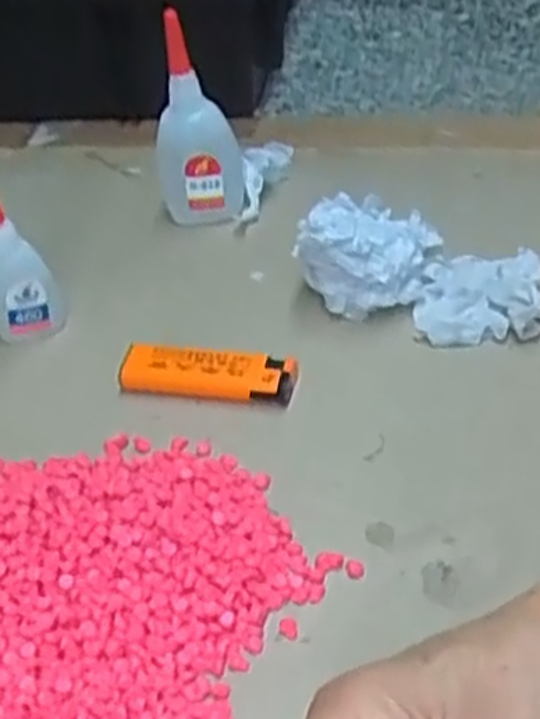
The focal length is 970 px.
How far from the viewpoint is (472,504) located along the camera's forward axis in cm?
38.5

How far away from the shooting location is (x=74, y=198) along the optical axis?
23.78 inches

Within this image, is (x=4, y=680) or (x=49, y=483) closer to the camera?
(x=4, y=680)

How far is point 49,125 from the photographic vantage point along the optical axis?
688 millimetres

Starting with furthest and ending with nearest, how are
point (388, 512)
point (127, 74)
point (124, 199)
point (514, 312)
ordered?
point (127, 74) > point (124, 199) > point (514, 312) > point (388, 512)

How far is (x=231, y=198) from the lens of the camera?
56.4 centimetres

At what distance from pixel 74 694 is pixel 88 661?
0.52 inches

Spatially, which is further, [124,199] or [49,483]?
[124,199]

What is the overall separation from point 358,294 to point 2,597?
0.217 m

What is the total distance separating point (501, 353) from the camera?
0.456m

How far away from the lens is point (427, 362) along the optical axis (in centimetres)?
45.5

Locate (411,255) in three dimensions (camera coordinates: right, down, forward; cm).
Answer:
(6.8, -4.9, 47.7)

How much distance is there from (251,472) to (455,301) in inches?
5.34

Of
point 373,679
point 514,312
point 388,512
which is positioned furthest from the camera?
point 514,312

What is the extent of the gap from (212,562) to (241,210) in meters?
0.260

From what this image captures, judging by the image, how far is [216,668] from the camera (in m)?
0.338

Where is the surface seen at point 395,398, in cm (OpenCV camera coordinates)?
(5.7, 1.8, 43.7)

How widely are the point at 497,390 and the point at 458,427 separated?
0.100 feet

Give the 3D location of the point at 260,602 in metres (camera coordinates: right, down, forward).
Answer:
(-0.004, 0.091, 0.356)

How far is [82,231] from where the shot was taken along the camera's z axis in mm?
582

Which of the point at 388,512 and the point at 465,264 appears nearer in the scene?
the point at 388,512

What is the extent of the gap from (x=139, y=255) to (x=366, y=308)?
5.89 inches

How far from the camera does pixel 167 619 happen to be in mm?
345
